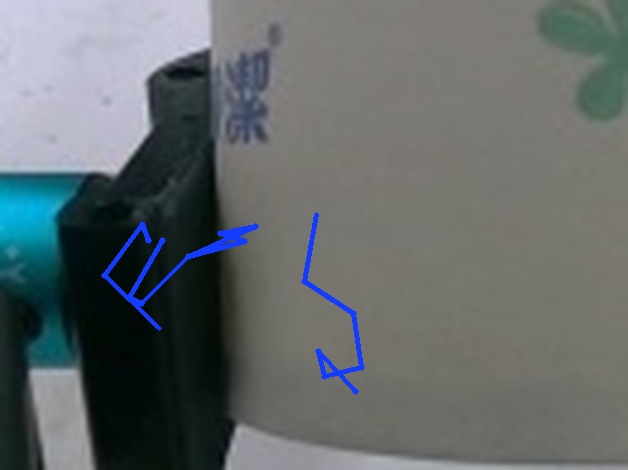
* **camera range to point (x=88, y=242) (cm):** 7.9
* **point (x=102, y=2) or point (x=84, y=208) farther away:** point (x=102, y=2)
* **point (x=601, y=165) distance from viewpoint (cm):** 6.8
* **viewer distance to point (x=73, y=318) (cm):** 8.2
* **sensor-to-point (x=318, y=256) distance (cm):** 7.7
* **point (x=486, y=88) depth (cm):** 6.9
